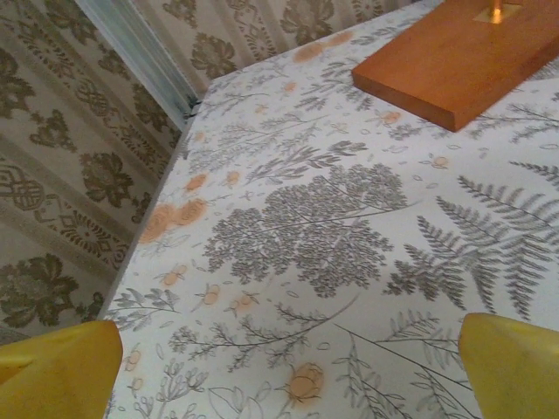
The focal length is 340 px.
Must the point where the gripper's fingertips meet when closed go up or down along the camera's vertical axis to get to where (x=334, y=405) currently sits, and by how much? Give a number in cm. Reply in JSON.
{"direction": "down", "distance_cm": 6.1}

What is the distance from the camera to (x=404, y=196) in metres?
0.222

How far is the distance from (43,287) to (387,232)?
0.306 metres

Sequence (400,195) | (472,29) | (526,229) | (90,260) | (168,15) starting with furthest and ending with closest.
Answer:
1. (168,15)
2. (90,260)
3. (472,29)
4. (400,195)
5. (526,229)

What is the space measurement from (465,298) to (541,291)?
3.2 cm

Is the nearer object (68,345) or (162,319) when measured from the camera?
(68,345)

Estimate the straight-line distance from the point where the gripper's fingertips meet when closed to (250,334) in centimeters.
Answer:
12.4

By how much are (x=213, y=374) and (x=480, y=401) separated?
0.156 m

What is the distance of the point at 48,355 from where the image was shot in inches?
2.83

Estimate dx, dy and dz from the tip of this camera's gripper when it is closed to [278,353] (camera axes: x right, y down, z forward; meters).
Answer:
(-0.004, 0.048, 0.099)

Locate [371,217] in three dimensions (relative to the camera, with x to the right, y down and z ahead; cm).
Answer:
(5.8, 0.5, 22.3)

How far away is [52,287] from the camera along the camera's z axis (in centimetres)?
31.7

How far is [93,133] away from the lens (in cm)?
38.6

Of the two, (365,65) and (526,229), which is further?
(365,65)

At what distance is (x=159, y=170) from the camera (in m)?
0.470

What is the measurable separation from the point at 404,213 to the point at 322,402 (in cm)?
11.9

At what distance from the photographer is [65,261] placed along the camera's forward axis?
332mm

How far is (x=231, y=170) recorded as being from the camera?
324 millimetres

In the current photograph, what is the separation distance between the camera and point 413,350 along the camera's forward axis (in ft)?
0.540

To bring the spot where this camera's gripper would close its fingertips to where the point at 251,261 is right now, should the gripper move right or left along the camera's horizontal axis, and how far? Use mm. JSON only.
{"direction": "left", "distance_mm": 24}

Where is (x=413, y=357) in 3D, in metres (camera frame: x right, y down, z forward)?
(0.063, 0.071, 0.163)

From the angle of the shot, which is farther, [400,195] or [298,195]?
[298,195]

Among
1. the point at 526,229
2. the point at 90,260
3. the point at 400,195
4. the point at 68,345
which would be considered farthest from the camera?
the point at 90,260

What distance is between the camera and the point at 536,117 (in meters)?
0.215

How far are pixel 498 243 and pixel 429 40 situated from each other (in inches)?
7.65

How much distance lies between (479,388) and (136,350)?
0.733 feet

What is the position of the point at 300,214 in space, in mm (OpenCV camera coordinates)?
(14, 3, 251)
